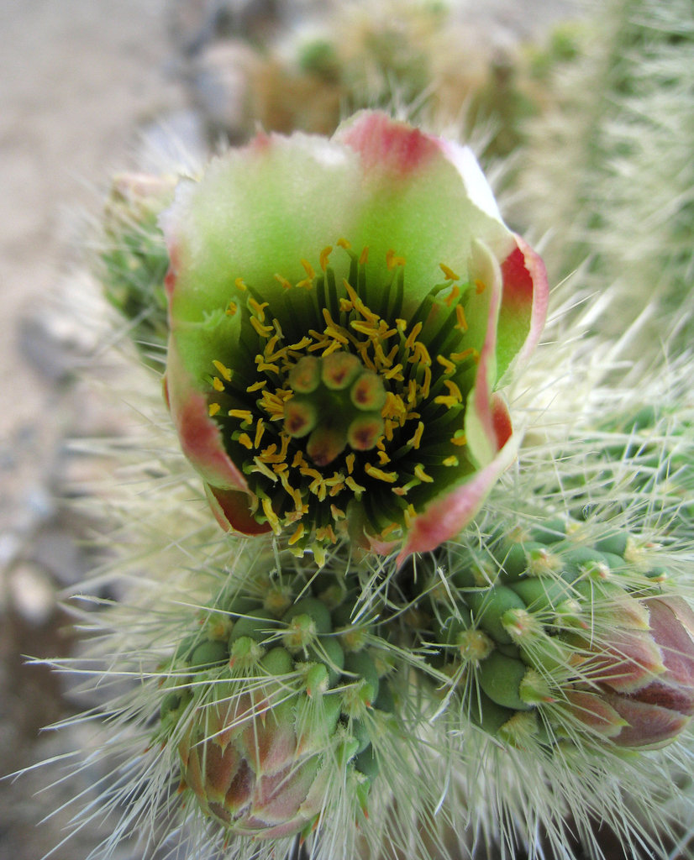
would the cholla cactus flower at 348,335 be more than 8 centimeters across
Answer:
No
The flower center at 346,397 width, in cm? Just the number.
Answer:
2.3
Please tell me the depth of the cholla cactus flower at 348,335 as seen from the camera. Give it in cm. Just the number.
Answer:
9.1
Estimate the distance that separates the cholla cactus flower at 348,335 and the pink-edged petal at 462,495. Give it in cm. Just the number.
Answer:
2.4
